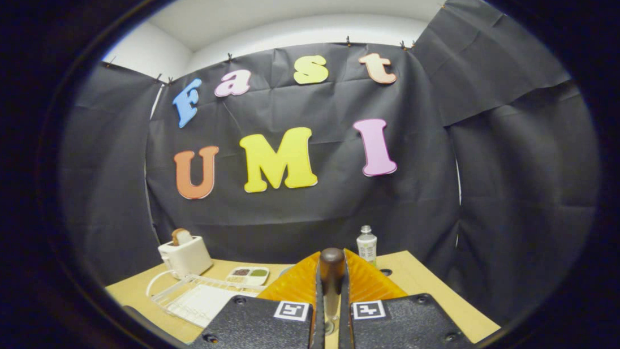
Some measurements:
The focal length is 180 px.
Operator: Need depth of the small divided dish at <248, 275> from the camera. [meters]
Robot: I'd say 0.559 m.
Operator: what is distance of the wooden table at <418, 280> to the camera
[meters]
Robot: Close to 0.385 m.
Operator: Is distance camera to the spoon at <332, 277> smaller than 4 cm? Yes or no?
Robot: no
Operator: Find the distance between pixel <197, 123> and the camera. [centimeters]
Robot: Roughly 84.6 cm from the viewpoint.
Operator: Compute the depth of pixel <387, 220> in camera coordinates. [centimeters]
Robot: Its depth is about 78.7 cm.
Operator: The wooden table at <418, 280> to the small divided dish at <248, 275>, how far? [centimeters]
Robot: Roughly 59.2 cm.
